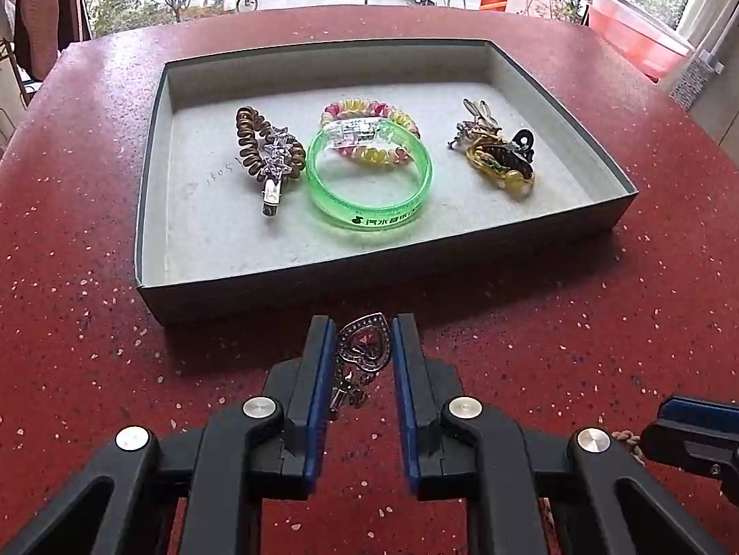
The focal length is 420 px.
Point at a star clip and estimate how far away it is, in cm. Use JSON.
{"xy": [269, 154], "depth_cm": 24.0}
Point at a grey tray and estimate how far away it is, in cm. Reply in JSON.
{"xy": [361, 276], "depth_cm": 19.1}
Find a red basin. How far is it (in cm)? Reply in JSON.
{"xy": [641, 32], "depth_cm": 87.0}
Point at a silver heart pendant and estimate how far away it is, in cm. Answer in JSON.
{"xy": [362, 345], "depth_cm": 12.8}
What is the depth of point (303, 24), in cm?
41.9
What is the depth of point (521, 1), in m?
1.176
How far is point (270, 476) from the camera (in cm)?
6.7
